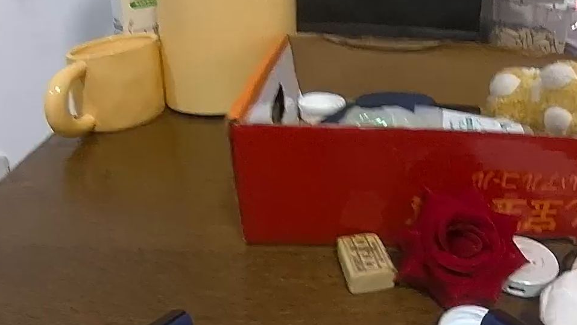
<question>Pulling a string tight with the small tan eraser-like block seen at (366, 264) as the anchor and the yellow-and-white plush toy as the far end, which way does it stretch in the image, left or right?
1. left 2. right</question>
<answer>2. right</answer>
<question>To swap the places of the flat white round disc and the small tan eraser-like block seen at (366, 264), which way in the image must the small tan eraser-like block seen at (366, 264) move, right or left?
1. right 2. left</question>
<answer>1. right</answer>
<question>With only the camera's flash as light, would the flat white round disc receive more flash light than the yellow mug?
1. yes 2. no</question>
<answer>1. yes</answer>
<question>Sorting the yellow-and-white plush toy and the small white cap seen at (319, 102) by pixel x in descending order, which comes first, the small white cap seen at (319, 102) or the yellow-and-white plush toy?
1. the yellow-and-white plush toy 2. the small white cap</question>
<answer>1. the yellow-and-white plush toy</answer>
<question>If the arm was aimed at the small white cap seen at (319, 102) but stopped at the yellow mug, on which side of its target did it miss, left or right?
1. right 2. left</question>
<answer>2. left</answer>
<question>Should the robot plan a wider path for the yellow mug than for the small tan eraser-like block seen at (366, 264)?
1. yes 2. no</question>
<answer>1. yes</answer>
